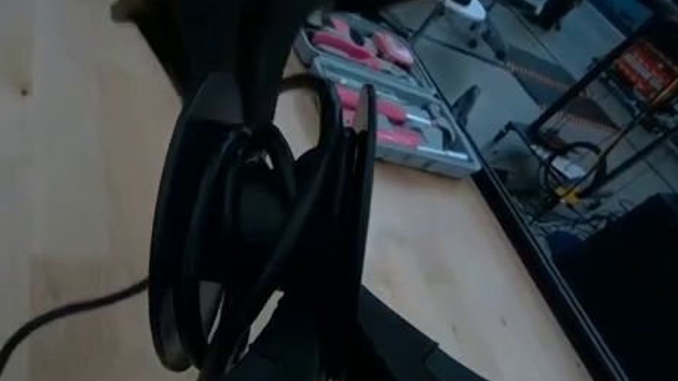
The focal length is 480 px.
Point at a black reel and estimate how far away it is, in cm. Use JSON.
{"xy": [260, 211], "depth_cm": 10.4}
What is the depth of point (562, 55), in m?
4.008
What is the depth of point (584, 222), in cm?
230.9
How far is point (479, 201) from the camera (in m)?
0.543
